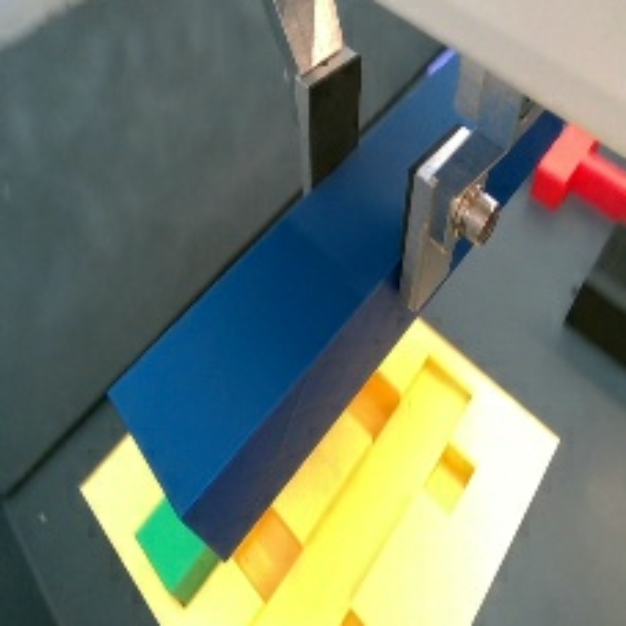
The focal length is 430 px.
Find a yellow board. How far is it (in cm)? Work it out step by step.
Location: (387, 547)
Opposite edges: (150, 606), (555, 444)
Span in the image = sqrt((555 - 150)^2 + (606 - 444)^2) = 436 px
True span ≈ 26.9 cm
Depth = focal length * true span / span in the image = 430 * 26.9 / 436 = 26.5 cm
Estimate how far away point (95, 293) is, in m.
0.365
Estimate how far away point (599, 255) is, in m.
0.409
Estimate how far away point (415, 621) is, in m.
0.249
